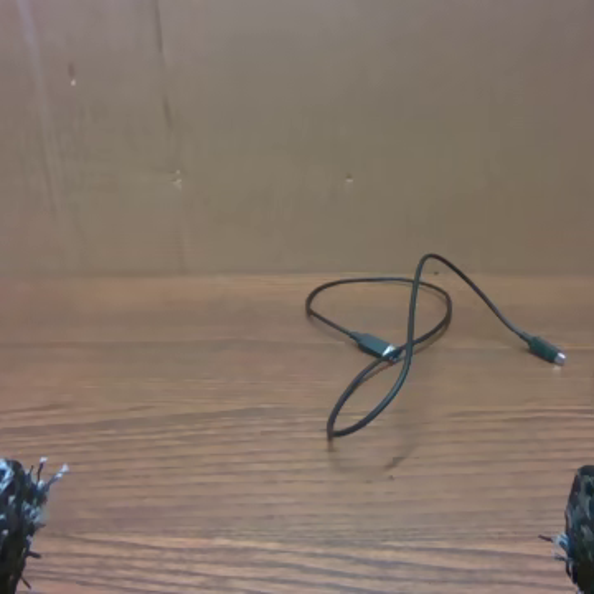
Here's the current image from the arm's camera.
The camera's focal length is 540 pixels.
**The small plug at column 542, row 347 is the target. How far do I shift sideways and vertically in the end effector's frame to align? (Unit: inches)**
right by 7.8 inches; down by 6.4 inches

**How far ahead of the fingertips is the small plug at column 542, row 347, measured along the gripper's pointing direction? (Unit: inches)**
approximately 13.0 inches

